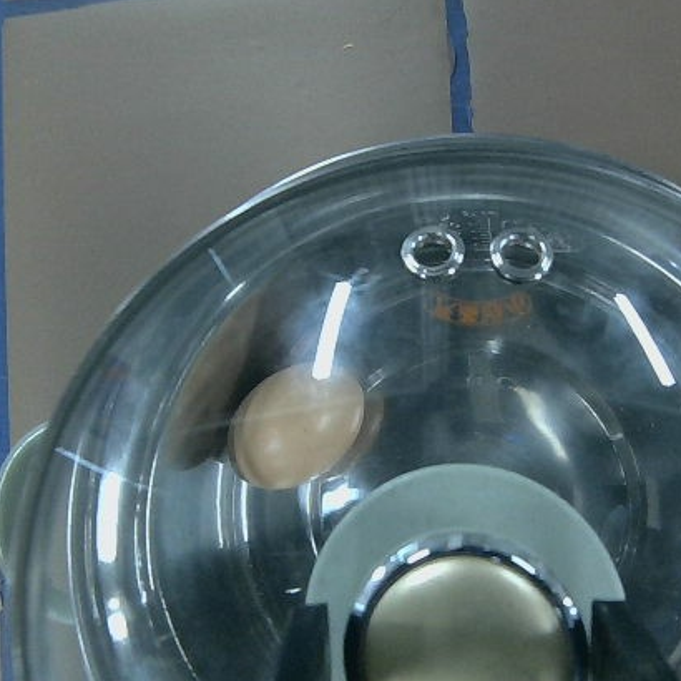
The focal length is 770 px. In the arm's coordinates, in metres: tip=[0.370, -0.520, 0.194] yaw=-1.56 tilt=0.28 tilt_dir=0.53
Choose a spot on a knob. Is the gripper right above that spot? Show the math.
Knob: at (464, 661)
Going straight down, the gripper lands at: (457, 643)
Offset right in the picture ≈ 0.003 m
Offset up in the picture ≈ 0.001 m
Picture right, in the arm's axes = (cos(yaw), sin(yaw)) = (cos(-1.56), sin(-1.56)) = (0.011, -1.000)
Picture up, in the arm's axes = (-sin(yaw), cos(yaw)) = (1.000, 0.011)
Move = offset right × picture right + offset up × picture up = 0.003 × (0.011, -1.000) + 0.001 × (1.000, 0.011) = (0.001, -0.003) m
Target = tip + move = (0.370, -0.520) + (0.001, -0.003) = (0.371, -0.523) m
Length of the move = √(0.001² + (-0.003)²) = 0.003 m
Lined up (within 0.02 m)? 0.003 < 0.02, so yes
